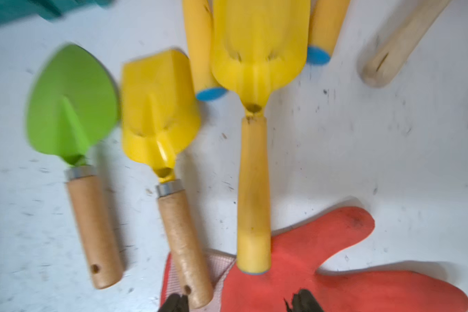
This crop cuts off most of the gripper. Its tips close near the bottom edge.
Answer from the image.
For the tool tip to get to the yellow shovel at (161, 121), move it 5.7cm to the left, 4.3cm up and 11.0cm forward.
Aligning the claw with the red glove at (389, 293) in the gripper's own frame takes 11.1cm to the right and 6.0cm down.
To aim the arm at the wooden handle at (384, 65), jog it 10.8cm to the right and 7.9cm up.
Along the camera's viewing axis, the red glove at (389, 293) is 16.9cm out.
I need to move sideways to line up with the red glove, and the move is 11.1cm to the right.
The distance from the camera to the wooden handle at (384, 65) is 17.0cm.
